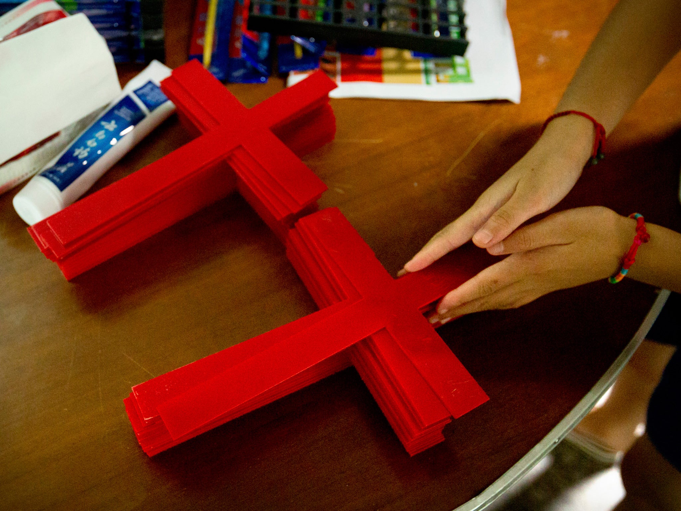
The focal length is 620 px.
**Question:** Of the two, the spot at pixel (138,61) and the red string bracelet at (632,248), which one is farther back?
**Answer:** the spot at pixel (138,61)

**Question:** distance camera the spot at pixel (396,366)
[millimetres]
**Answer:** around 379 millimetres

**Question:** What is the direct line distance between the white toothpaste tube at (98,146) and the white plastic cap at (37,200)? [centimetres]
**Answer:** around 6.1 centimetres

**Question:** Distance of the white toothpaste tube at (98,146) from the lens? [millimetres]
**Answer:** around 466 millimetres

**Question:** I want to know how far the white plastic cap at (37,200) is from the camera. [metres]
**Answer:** around 0.436 metres

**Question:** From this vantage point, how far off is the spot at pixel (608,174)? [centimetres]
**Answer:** around 52.2 centimetres

